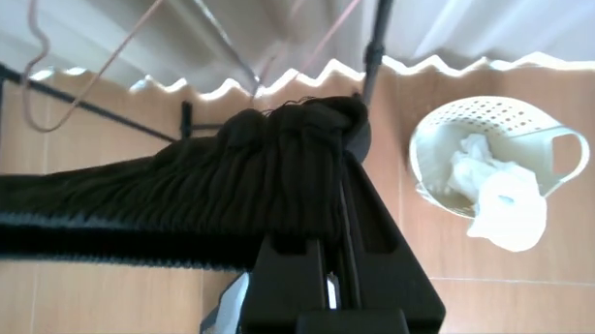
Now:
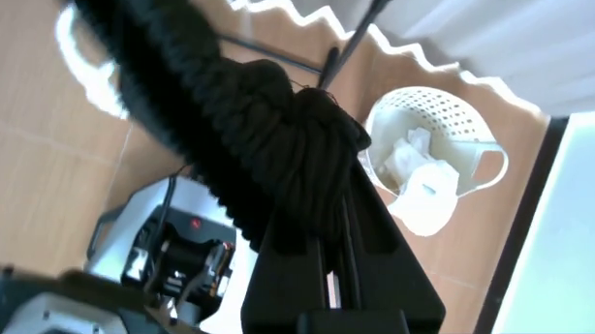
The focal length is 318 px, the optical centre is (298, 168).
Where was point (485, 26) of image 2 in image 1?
[495, 19]
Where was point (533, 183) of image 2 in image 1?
out of view
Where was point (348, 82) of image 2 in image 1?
[380, 118]
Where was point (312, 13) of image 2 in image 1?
[322, 71]
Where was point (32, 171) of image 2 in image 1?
[137, 296]
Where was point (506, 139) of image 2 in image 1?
[577, 109]
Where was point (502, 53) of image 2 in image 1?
[527, 32]
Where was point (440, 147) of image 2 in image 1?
[502, 147]
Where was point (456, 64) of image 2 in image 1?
[483, 58]
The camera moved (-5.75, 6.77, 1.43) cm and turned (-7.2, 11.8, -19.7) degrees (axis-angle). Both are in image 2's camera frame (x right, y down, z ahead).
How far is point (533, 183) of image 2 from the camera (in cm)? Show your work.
Match in image 1: out of view, so can't triangulate
Estimated depth ≈ 135.5 cm
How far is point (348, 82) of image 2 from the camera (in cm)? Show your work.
Match in image 1: (380, 118)
Lens distortion: small
With the camera's turn undone = (380, 118) rotated by (7.2, -11.8, 19.7) degrees = (334, 99)
Parallax in y = 99 − 82 = 17 px
Pixels from centre = 99 − 168 = -69 px
Depth = (focal length × move down − pixels from centre × move ahead) ÷ parallax = (318 × 6.77 − (-69) × 1.43) ÷ 17 = (2152.86 − (-98.67)) ÷ 17 = 2251.53 ÷ 17 = 132.4 cm
